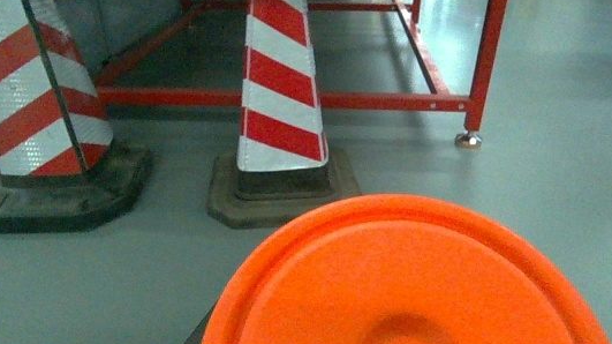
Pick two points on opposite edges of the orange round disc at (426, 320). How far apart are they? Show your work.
True size ≈ 5.5 cm
Opposite edges: (210, 320), (597, 320)
Size in the image = 597 − 210 = 387 px
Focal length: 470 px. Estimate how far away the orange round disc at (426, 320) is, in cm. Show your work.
Depth = focal length × true size / size in the image = 470 × 5.5 / 387 = 6.7 cm
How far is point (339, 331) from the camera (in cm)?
7.0
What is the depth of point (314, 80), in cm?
100.1
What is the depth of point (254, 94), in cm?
99.1
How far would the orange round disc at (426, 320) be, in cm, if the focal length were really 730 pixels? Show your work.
Depth = focal length × true size / size in the image = 730 × 5.5 / 387 = 10.4 cm
